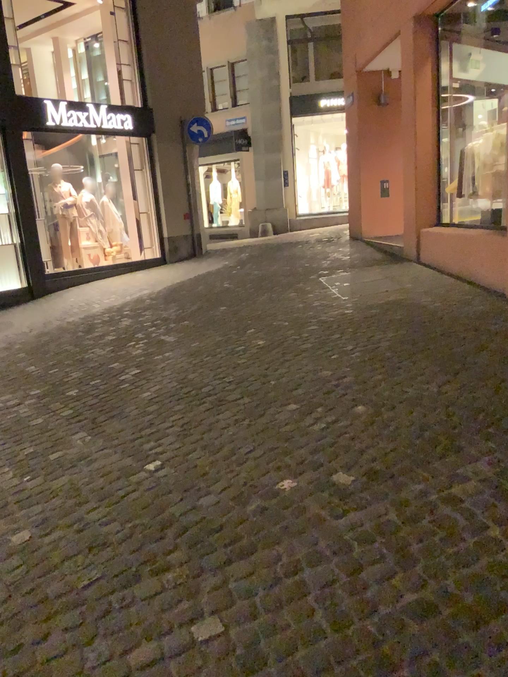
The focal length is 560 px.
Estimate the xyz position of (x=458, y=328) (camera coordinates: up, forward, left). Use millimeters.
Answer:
(25, 4453, -1623)

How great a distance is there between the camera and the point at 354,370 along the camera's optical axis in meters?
3.89

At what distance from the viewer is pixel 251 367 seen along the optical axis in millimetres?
4320

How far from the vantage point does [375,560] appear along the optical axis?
2012mm

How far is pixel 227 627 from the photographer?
71.9 inches

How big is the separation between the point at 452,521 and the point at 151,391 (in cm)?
256

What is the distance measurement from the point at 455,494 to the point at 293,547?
2.32 feet

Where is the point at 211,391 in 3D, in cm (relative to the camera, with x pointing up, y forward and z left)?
(-43, 399, 29)

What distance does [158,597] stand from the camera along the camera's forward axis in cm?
201

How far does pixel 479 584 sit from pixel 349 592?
418 millimetres

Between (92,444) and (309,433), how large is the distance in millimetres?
1333

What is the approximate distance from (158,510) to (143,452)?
672 millimetres

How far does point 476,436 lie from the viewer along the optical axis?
273 centimetres

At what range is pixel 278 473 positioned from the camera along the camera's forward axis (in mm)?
2742

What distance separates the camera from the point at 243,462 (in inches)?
114

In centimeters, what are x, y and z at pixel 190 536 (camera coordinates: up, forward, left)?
(-86, 235, 26)

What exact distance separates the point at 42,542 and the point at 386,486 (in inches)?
60.3

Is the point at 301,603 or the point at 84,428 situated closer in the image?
the point at 301,603

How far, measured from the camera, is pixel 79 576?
7.22 feet
